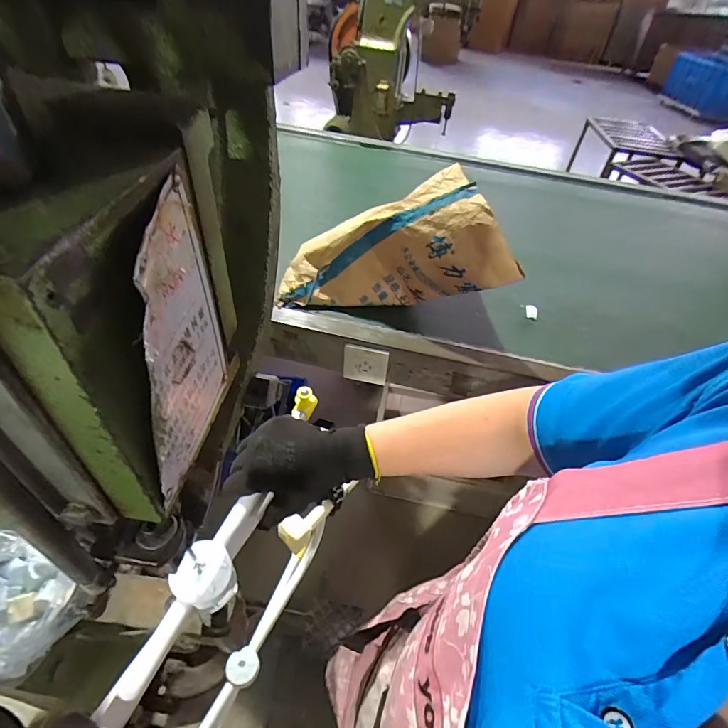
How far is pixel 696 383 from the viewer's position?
0.245 metres

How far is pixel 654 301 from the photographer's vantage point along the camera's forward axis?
119.2 centimetres

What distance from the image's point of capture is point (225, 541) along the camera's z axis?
0.361 meters

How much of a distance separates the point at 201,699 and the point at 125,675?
0.915m

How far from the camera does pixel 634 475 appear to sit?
0.206m

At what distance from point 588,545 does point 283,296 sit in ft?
2.488

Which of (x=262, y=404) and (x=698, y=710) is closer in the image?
(x=698, y=710)

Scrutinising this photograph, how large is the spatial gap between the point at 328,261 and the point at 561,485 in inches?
28.15

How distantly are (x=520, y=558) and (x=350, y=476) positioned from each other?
0.734ft

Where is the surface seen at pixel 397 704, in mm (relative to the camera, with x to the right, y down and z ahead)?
(22, 221, 274)

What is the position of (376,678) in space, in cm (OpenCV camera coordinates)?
(1.2, 30.5, 40.9)

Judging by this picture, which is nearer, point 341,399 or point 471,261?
point 471,261

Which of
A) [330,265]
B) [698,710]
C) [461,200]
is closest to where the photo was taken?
[698,710]

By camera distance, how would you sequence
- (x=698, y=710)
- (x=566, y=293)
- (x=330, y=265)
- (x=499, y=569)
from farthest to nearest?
(x=566, y=293) → (x=330, y=265) → (x=499, y=569) → (x=698, y=710)

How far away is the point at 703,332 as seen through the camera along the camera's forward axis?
121.8 centimetres

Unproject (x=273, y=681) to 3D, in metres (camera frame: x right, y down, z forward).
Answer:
(-0.229, 0.802, 1.066)

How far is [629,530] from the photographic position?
0.613 ft

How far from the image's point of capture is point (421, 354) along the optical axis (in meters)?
0.804

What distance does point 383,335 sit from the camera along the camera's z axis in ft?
2.691

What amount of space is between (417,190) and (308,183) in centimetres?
52.9

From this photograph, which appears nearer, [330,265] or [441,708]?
[441,708]

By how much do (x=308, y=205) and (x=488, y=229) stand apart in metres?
0.644

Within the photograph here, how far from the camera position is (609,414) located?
292mm
